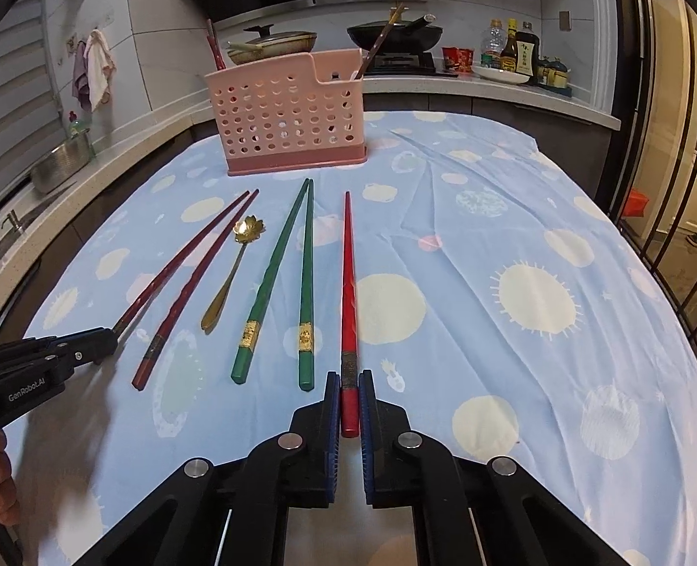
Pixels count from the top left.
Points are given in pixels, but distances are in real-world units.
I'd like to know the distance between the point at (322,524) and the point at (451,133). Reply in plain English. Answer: Around 51.3cm.
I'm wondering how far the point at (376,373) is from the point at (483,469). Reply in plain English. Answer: The distance is about 9.2cm.
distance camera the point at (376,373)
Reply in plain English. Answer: I'd estimate 15.0cm.
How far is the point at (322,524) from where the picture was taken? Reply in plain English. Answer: The point at (322,524) sits about 9.6cm away.
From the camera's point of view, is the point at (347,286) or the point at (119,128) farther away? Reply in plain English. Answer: Farther: the point at (119,128)
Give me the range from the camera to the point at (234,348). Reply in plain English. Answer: Maybe 16.8cm.
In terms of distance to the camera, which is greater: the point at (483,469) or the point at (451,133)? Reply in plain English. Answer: The point at (451,133).
